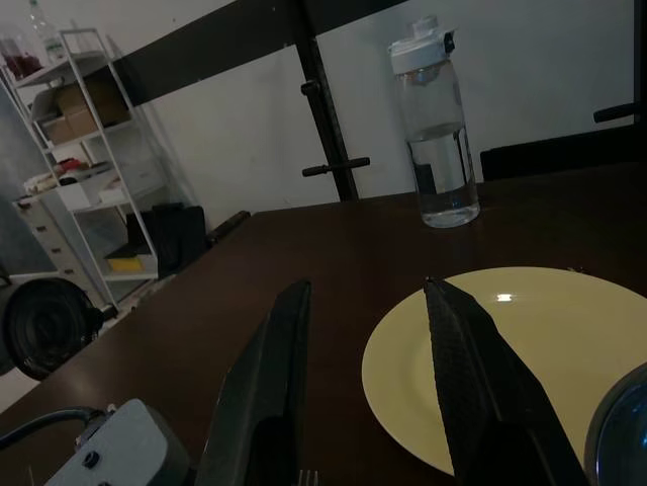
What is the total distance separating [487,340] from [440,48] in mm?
411

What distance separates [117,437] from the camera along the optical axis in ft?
0.567

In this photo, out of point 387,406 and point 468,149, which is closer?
point 387,406

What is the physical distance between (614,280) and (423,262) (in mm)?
172

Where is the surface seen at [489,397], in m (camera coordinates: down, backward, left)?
(0.026, -0.068, -0.028)

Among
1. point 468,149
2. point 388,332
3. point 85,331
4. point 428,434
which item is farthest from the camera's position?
point 85,331

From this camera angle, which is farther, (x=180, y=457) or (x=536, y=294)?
(x=536, y=294)

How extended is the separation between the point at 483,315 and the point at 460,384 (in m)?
0.016

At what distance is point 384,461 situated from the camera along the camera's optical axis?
24.9 centimetres

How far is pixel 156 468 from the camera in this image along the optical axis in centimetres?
15.3

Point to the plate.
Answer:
[527, 353]

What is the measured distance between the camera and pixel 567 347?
27.7cm

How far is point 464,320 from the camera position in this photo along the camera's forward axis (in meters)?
0.084

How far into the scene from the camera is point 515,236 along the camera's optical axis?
0.436 meters

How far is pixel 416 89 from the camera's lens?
0.445 meters

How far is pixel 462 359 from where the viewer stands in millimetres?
79

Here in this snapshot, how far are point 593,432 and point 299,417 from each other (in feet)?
0.483

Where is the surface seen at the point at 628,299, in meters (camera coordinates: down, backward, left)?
(0.040, -0.285, -0.213)
